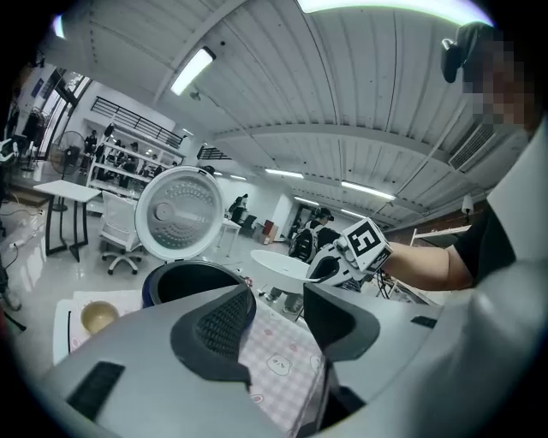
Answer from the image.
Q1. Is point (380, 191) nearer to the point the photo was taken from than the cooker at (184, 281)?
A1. No.

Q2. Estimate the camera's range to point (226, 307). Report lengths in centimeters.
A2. It's about 6.7 cm away.

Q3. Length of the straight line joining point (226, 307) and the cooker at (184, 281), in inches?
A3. 14.0 in or so.

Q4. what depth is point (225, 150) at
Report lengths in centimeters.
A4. Depth: 349.6 cm.

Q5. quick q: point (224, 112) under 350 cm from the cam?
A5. Yes.

